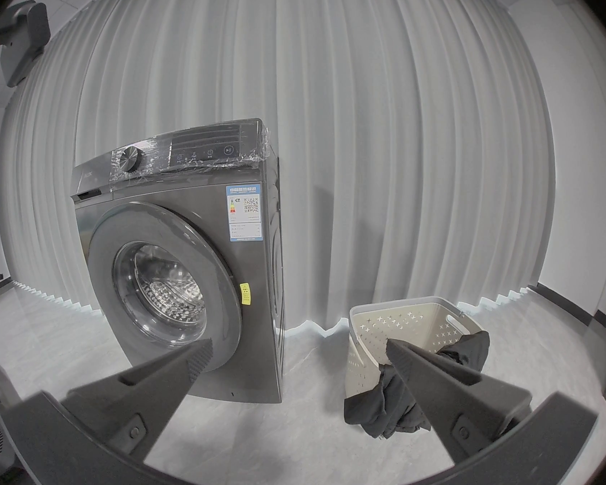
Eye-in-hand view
The photo places the surface at (323,280) at a depth of 88 cm.
The camera sees the surface at (281,415) at a depth of 49 cm.
Checking the surface at (396,292) against the surface at (233,124), the one with less depth is the surface at (233,124).
